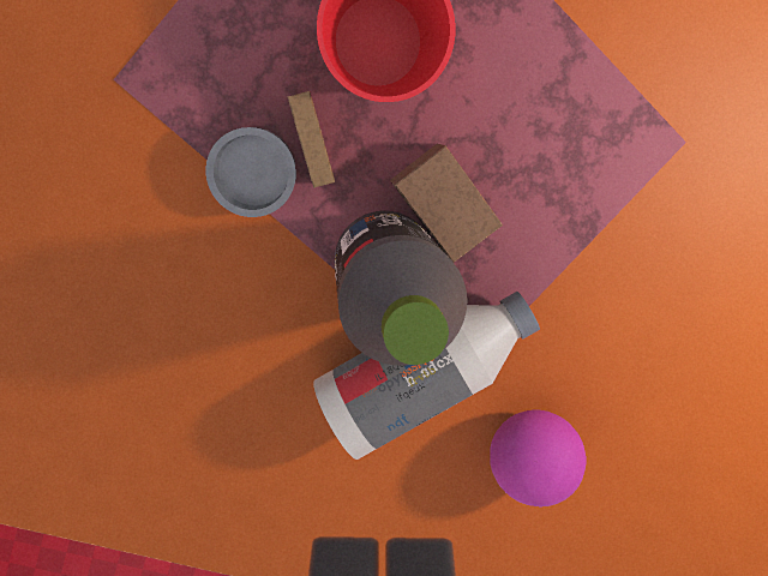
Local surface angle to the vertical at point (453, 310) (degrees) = 32
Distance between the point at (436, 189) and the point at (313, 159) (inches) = 3.1
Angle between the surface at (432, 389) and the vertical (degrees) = 85
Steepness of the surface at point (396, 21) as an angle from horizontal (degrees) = 0
